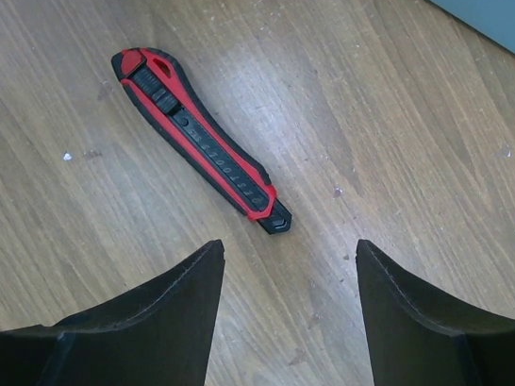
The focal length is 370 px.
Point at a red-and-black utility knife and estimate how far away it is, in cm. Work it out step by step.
Pixel: (197, 142)
Edges: (127, 49), (277, 232)
Apparent size = √((277 − 127)² + (232 − 49)²) = 237 px
True size ≈ 15.6 cm
Distance = focal length × true size / apparent size = 370 × 15.6 / 237 = 24.4 cm
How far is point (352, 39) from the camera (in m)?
0.266
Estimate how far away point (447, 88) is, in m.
0.270
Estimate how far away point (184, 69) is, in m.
0.258
